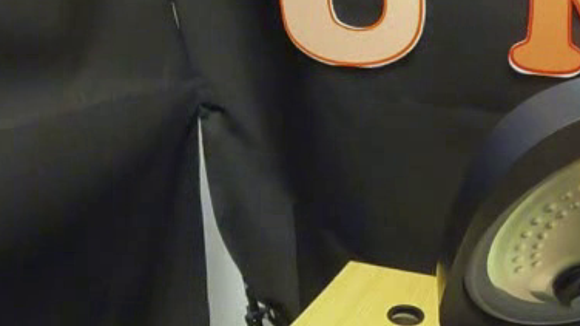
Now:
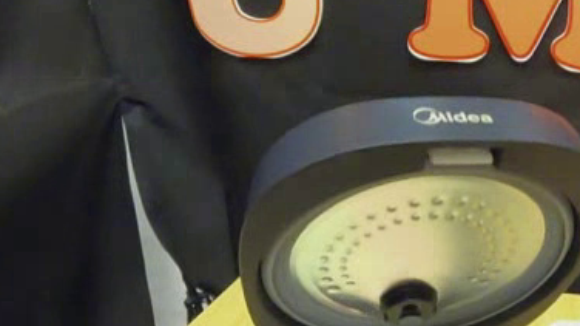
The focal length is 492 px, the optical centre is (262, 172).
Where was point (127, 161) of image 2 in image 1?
[200, 168]
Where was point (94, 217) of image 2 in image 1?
[165, 223]
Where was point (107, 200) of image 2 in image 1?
[177, 206]
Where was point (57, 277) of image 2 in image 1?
[124, 283]
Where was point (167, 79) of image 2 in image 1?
[246, 88]
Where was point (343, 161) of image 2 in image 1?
out of view
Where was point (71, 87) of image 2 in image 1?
[153, 87]
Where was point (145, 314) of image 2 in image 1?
out of view
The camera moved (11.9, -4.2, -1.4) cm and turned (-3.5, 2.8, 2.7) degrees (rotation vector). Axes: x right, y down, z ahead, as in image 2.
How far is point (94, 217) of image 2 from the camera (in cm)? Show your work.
Same point in image 1: (165, 223)
Lens distortion: too large to triangulate
Depth ≈ 106.1 cm
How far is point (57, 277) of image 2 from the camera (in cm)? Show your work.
Same point in image 1: (124, 283)
Lens distortion: too large to triangulate
Depth ≈ 96.5 cm
